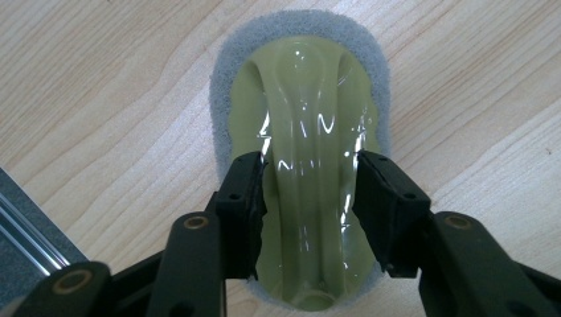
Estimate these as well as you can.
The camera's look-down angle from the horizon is 81°.
